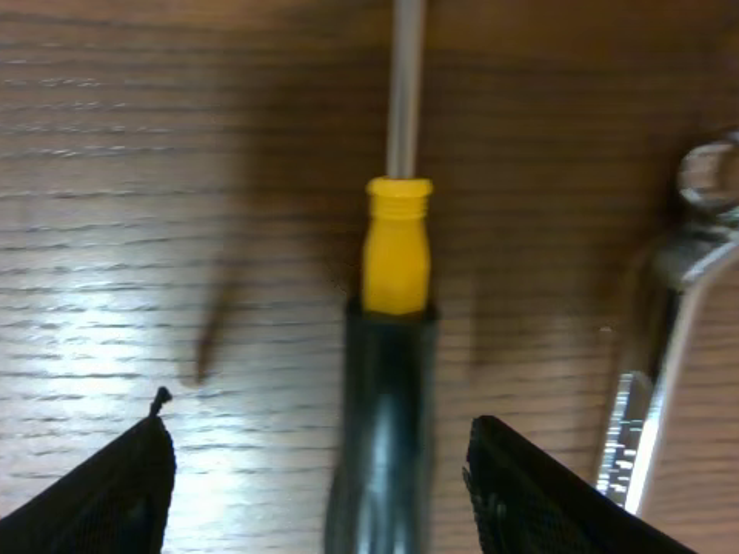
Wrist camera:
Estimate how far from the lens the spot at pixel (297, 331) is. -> 10.4 cm
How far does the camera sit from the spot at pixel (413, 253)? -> 9.0 cm
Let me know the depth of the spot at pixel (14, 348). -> 9.7 cm
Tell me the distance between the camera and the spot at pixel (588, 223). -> 10.5 cm
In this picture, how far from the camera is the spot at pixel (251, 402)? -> 10.8 cm
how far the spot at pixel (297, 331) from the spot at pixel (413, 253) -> 3.1 cm
